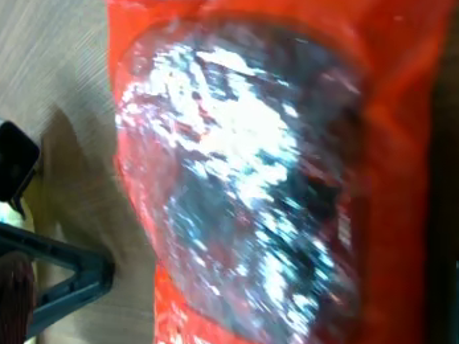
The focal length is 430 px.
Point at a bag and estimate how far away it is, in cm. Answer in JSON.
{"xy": [271, 146], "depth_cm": 8.0}
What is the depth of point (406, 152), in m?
0.079
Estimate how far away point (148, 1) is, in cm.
11.3
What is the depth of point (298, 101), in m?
0.076
